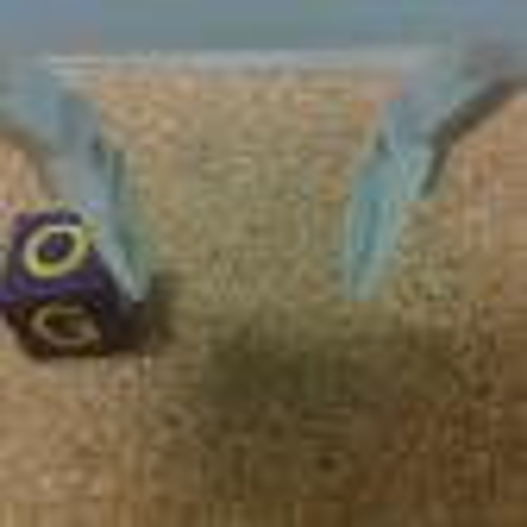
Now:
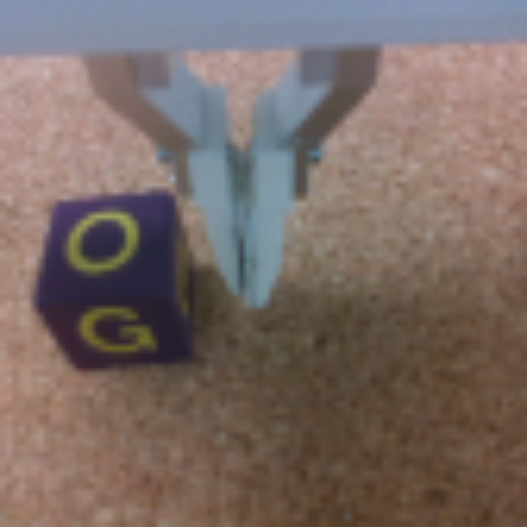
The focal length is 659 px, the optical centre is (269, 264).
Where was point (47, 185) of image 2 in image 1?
[17, 199]
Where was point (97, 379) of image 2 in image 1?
[49, 368]
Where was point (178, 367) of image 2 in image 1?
[120, 358]
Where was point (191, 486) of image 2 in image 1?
[122, 456]
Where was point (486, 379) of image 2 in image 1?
[377, 367]
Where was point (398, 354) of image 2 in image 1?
[307, 347]
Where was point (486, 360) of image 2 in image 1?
[379, 352]
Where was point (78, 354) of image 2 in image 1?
[34, 348]
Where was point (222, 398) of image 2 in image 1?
[155, 384]
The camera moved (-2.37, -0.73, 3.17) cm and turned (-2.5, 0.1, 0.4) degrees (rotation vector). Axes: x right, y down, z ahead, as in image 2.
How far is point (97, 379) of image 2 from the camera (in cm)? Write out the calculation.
In image 1: (49, 368)
Lens distortion: small
With the camera's turn undone = (49, 368) rotated by (2.5, -0.1, -0.4) degrees = (50, 340)
Parallax in x = 50 − 97 = -47 px
Pixels from centre = 50 − 269 = -219 px
Depth = (focal length × move right − pixels from centre × move ahead) / parallax = (659 × (-2.37) − (-219) × 3.17) / (-47) = (-1561.83 − (-694.23)) / (-47) = -867.6 / (-47) = 18.5 cm
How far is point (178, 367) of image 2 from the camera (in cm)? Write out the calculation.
In image 1: (120, 358)
Lens distortion: small
With the camera's turn undone = (120, 358) rotated by (2.5, -0.1, -0.4) degrees = (120, 330)
Parallax in x = 120 − 178 = -58 px
Pixels from centre = 120 − 269 = -149 px
Depth = (focal length × move right − pixels from centre × move ahead) / parallax = (659 × (-2.37) − (-149) × 3.17) / (-58) = (-1561.83 − (-472.33)) / (-58) = -1089.5 / (-58) = 18.8 cm
